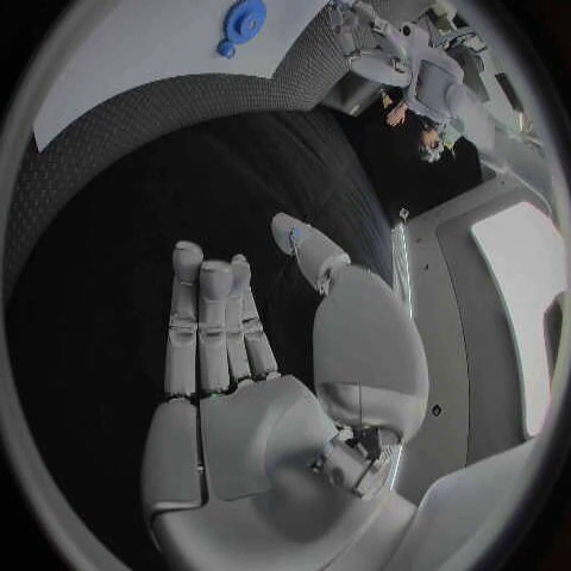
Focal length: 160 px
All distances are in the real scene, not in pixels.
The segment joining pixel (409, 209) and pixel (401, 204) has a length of 0.2 m.
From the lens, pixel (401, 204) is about 2.3 m away.
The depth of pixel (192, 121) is 0.2 m.
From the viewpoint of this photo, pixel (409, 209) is 2.3 m away.
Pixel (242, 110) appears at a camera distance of 0.3 m.
